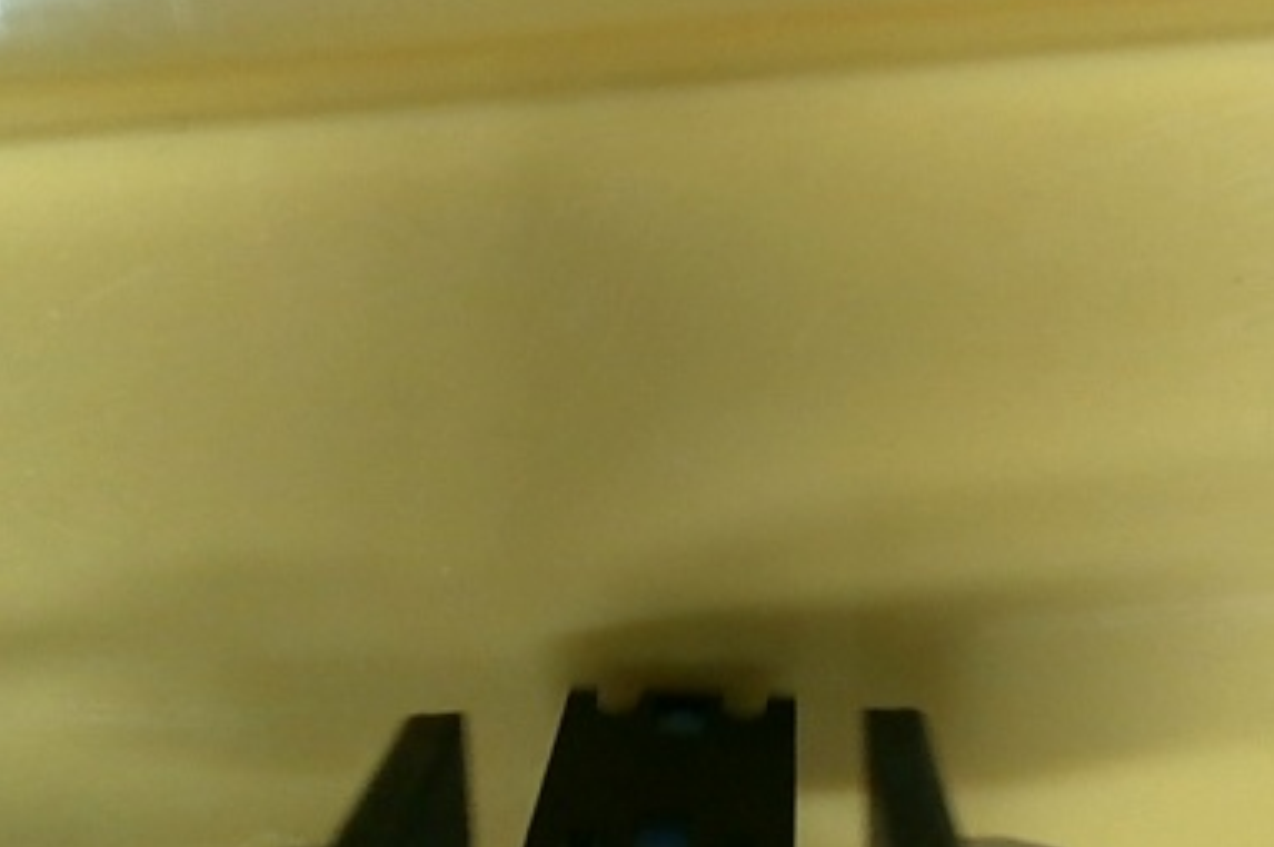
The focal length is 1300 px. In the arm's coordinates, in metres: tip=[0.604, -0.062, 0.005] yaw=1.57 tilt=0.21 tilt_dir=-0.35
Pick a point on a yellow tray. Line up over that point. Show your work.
Yellow tray: at (1158, 298)
Where the gripper would land: (663, 775)
Gap right in the image ≈ 0.059 m
Gap up in the image ≈ 0.062 m
Image right, in the arm's axes = (cos(yaw), sin(yaw)) = (cos(1.57), sin(1.57)) = (0.001, 1.000)
Image up, in the arm's axes = (-sin(yaw), cos(yaw)) = (-1.000, 0.001)
Move = gap right × image right + gap up × image up = 0.059 × (0.001, 1.000) + 0.062 × (-1.000, 0.001) = (-0.062, 0.059) m
Target = tip + move = (0.604, -0.062) + (-0.062, 0.059) = (0.542, -0.003) m
Length of the move = √((-0.062)² + 0.059²) = 0.086 m
Lined up to begin with (within 0.02 m)? 0.086 ≥ 0.02, so no
